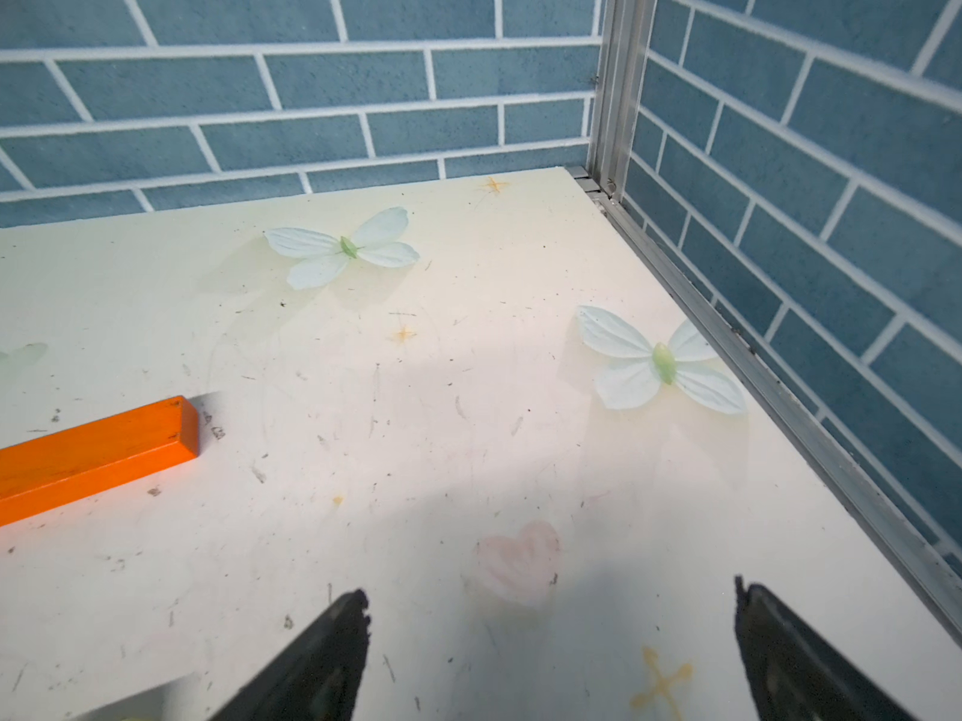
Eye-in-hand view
The left/right displacement of the rearmost orange block at (77,462) relative to the tool tip is 19.8cm left.
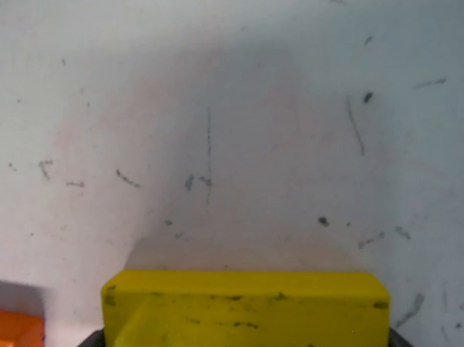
The left/right displacement of the yellow block at (244,327) relative to the tool tip is 0.3cm right.
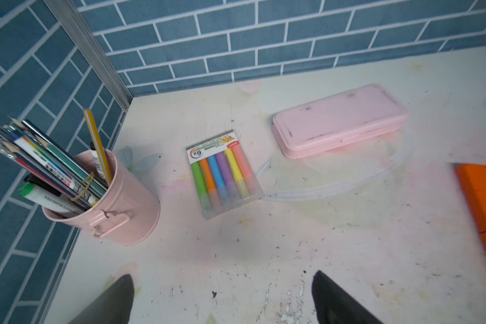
The left/right displacement of the chalk pack at (223,173) relative to the tool tip is 0.1cm right.
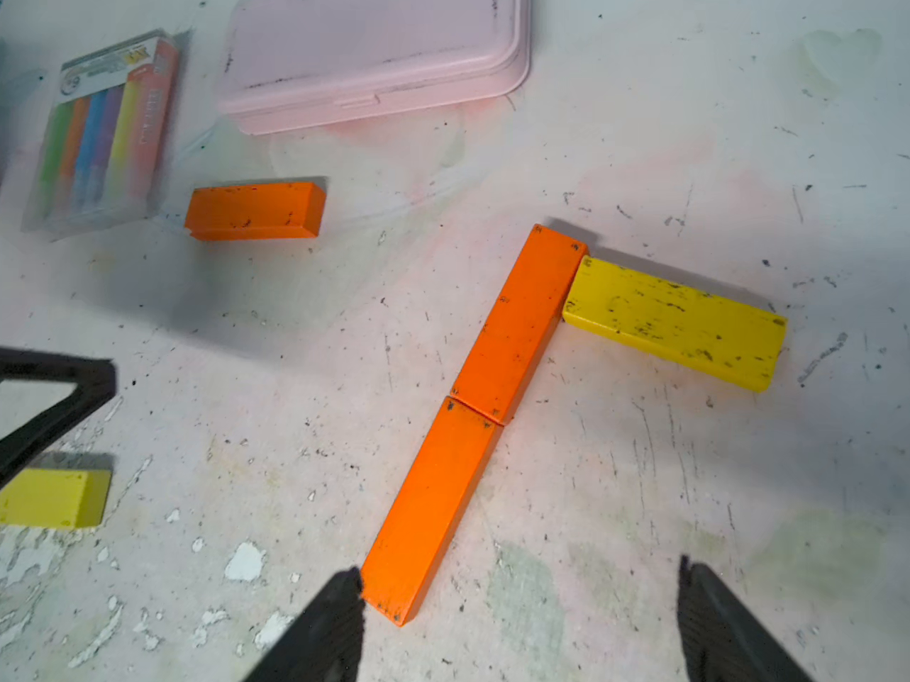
The left/right displacement of the yellow block at (675,322) relative to the tool tip is 7.1cm right.
